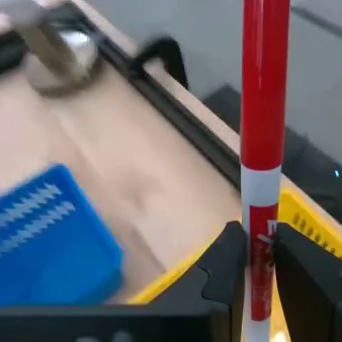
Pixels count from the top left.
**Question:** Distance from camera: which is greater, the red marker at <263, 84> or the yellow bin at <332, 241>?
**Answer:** the yellow bin

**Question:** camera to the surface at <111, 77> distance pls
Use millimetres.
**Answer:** 442 mm

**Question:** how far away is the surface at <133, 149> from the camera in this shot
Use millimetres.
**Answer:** 364 mm

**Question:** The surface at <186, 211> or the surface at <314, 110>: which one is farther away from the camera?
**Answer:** the surface at <314, 110>

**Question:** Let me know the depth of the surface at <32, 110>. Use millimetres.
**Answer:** 433 mm

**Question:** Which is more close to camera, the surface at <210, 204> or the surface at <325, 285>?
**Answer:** the surface at <325, 285>

